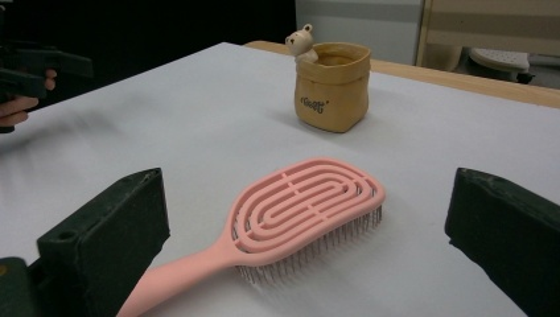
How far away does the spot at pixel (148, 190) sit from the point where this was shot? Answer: about 80 millimetres
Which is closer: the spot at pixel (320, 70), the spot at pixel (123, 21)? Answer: the spot at pixel (320, 70)
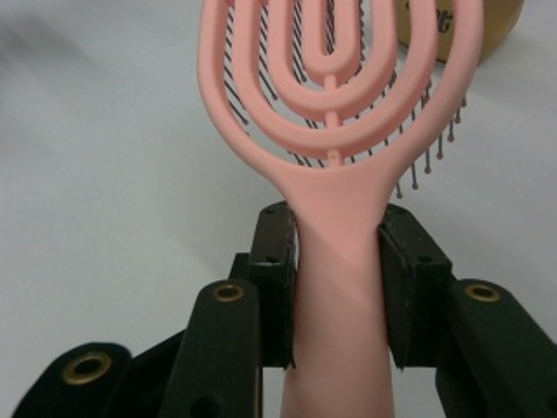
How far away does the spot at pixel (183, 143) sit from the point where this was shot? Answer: about 245 millimetres
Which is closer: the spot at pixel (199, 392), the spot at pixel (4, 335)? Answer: the spot at pixel (199, 392)
